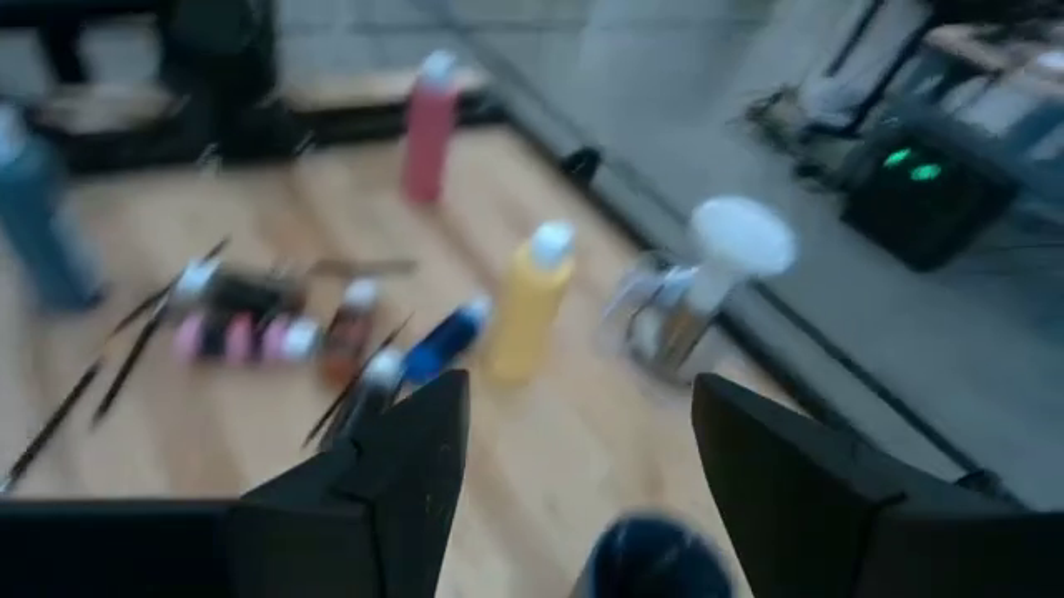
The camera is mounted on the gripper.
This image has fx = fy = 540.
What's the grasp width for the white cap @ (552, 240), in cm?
3.1 cm.
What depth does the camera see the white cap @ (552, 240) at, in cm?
40.0 cm.
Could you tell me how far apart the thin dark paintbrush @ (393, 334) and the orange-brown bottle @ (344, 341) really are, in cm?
6.4 cm.
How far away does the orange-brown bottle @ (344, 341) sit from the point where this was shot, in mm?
452 mm.
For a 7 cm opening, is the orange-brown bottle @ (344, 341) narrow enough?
Yes.
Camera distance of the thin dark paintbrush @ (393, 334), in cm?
51.0 cm.
